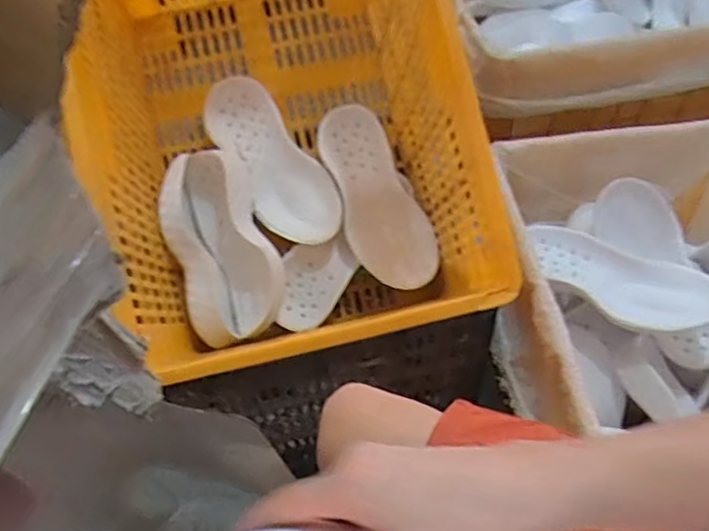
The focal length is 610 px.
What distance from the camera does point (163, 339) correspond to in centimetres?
81.8

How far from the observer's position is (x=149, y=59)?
1118 mm

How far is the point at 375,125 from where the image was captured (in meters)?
1.077

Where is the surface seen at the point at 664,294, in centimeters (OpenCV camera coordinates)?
(48.0, 4.6, 94.8)

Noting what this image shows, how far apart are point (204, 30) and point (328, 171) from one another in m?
0.374

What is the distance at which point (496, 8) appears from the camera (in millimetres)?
1561

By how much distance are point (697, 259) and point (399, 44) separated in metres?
0.639

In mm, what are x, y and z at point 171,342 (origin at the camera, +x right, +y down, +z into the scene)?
(-252, 106, 842)

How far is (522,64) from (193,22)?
66.8 centimetres

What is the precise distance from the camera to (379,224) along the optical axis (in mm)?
1046

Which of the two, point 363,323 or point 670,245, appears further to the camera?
point 670,245

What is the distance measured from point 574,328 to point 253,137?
0.650m

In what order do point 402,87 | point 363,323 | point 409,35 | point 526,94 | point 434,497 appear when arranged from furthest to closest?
point 526,94, point 402,87, point 409,35, point 363,323, point 434,497

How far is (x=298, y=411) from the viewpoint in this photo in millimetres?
991

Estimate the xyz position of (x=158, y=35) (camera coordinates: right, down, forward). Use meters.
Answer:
(-0.360, -0.422, 1.122)

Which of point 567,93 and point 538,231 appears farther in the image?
point 567,93

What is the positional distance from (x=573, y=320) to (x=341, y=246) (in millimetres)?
416

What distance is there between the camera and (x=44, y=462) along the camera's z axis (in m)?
0.607

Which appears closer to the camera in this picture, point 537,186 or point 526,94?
point 537,186

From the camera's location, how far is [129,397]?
0.505m

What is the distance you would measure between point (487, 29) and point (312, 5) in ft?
1.894

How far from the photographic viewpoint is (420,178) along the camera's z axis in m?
1.052

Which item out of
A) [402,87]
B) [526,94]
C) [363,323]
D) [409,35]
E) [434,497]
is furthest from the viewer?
[526,94]
